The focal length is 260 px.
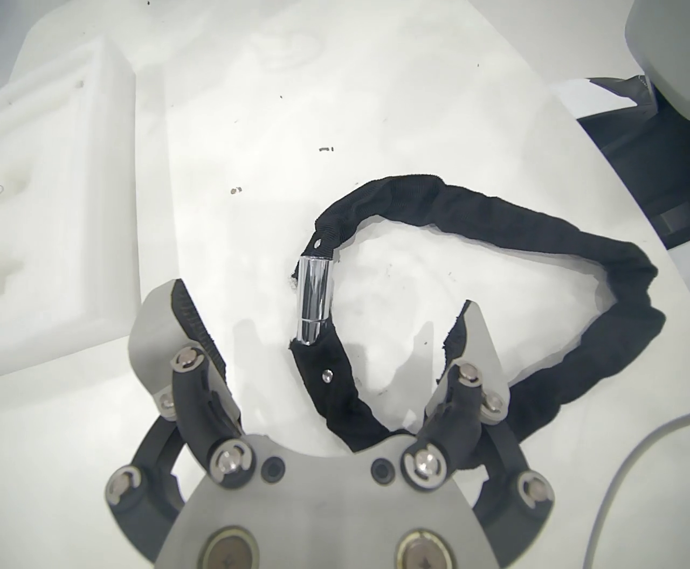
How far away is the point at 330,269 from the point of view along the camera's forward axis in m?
0.142

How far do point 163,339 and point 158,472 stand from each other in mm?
39

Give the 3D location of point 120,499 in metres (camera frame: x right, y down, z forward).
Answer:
(-0.052, 0.052, 0.059)

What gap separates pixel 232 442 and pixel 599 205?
0.268 meters

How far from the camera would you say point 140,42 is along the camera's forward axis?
0.286 m

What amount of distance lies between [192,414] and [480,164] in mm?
237

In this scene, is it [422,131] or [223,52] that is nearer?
[422,131]

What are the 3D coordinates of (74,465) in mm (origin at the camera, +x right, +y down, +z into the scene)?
(-173, 119, 156)

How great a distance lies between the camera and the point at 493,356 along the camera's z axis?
0.301 ft

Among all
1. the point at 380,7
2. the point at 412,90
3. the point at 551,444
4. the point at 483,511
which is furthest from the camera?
the point at 380,7

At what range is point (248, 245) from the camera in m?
0.193

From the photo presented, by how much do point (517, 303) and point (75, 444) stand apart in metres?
0.310

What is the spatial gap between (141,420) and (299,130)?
25.0 centimetres

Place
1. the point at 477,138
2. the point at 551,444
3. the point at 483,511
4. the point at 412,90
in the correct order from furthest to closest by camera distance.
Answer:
the point at 412,90 → the point at 477,138 → the point at 551,444 → the point at 483,511

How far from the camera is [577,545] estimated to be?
122 millimetres

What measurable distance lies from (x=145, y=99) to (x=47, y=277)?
20.8cm

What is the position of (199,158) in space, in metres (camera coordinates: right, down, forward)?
(-0.115, -0.115, 0.221)

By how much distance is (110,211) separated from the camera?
0.622 feet

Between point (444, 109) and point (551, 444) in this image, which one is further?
point (444, 109)

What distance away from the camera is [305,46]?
0.251m

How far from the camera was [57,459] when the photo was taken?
15.8 cm

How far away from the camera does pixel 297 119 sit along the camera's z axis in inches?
8.79

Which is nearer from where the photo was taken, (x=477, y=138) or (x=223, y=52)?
(x=477, y=138)
